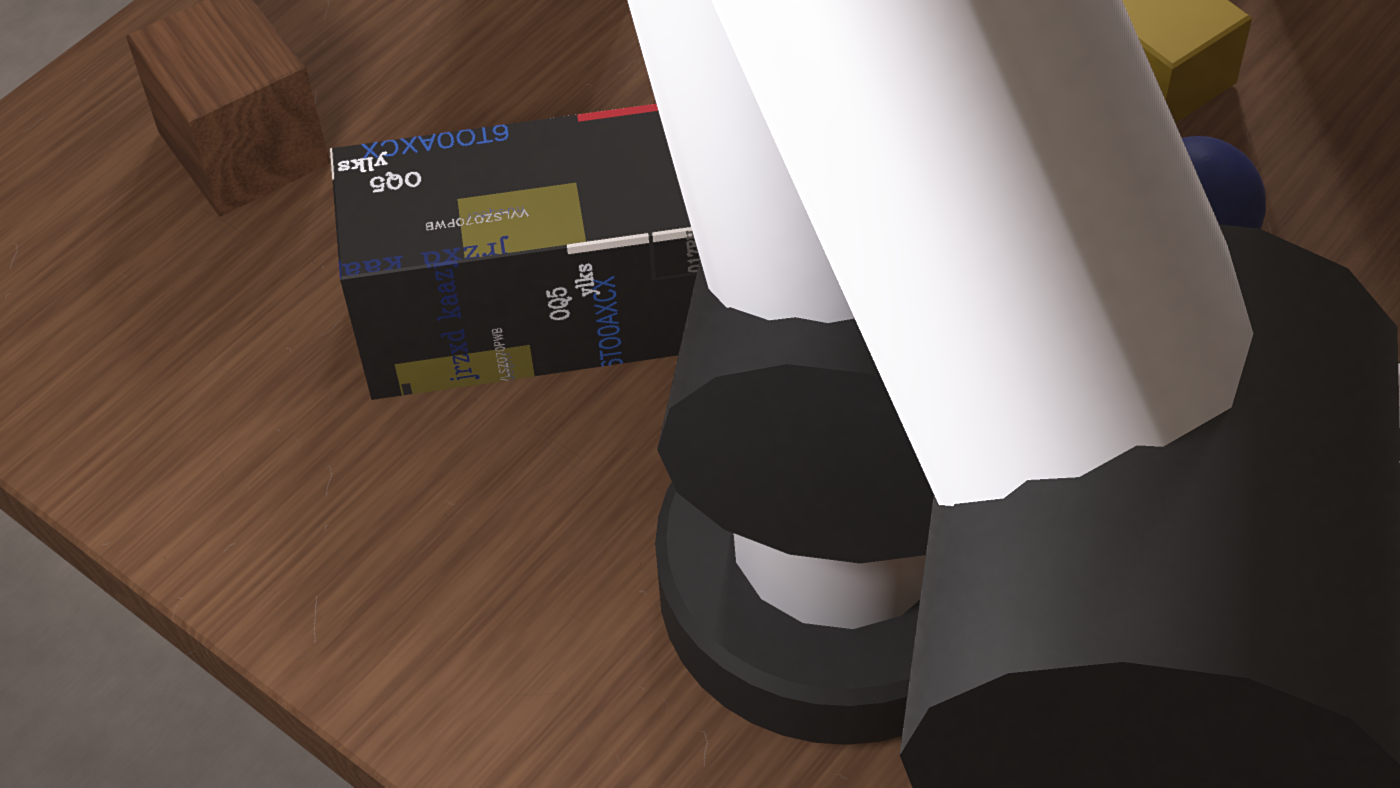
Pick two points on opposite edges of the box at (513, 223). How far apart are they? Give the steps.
Physical size ≈ 9.4 cm
Edge pixels: (499, 125), (535, 375)
Apparent size = √((535 - 499)² + (375 - 125)²) = 253 px
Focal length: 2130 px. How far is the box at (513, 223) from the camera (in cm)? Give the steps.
Distance from the camera = focal length × physical size / apparent size = 2130 × 9.4 / 253 = 79.1 cm
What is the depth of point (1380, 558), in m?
0.405
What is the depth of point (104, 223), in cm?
85.9
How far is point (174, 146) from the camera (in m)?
0.870
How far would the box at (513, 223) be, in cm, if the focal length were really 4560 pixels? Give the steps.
Distance from the camera = focal length × physical size / apparent size = 4560 × 9.4 / 253 = 169.4 cm
